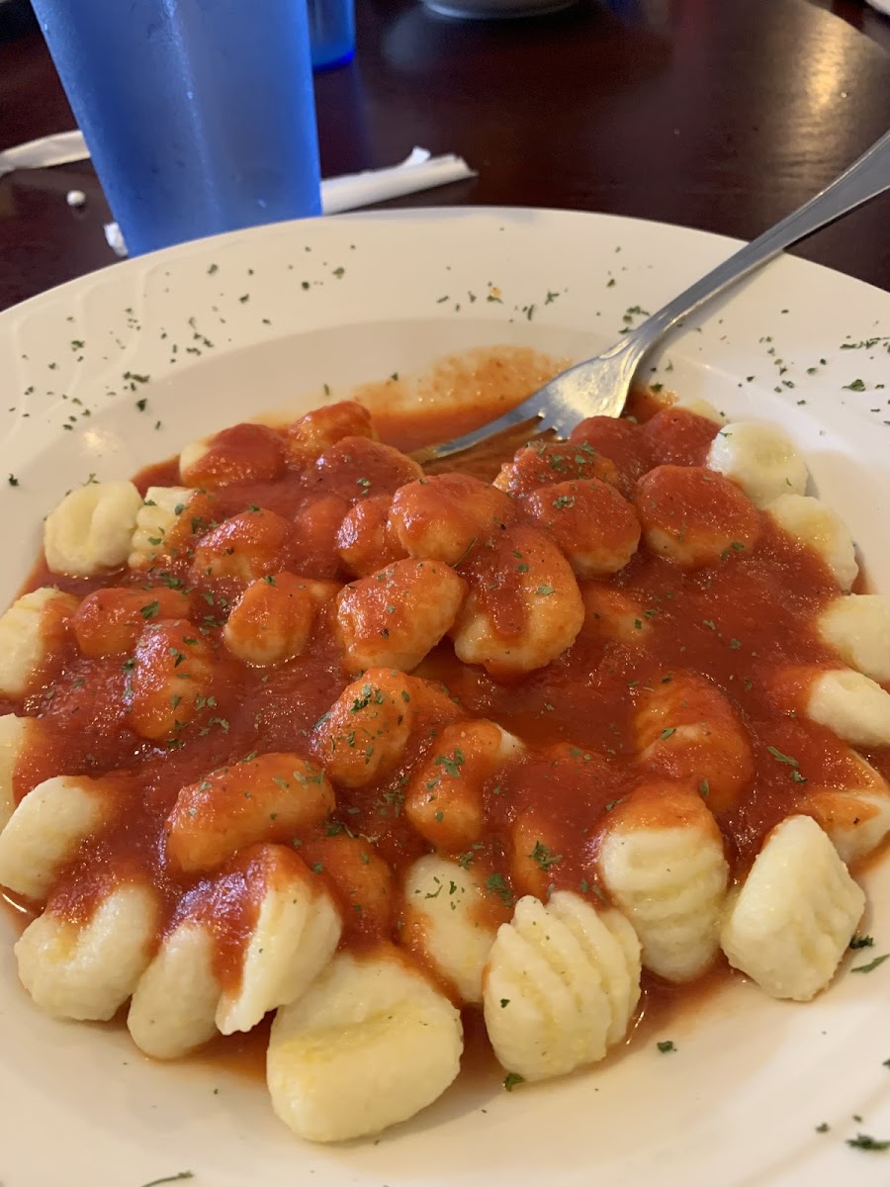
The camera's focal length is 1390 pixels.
the gnocchi dumpling at (361, 1047) real width	2.3cm
